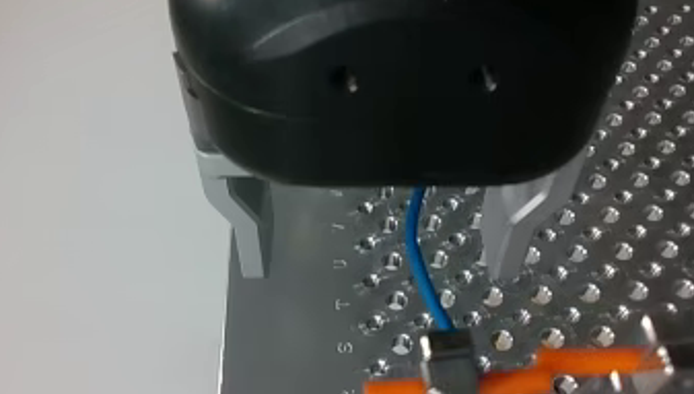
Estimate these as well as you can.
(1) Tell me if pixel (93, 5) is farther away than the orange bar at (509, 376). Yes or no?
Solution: yes
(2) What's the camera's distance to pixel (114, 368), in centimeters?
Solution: 27.8 centimeters
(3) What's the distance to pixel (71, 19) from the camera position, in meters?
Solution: 0.442 meters
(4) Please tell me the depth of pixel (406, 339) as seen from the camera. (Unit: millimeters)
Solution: 251 millimeters
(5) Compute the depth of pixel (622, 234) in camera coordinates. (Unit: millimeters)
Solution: 281 millimeters
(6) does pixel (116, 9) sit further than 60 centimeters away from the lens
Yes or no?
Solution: no
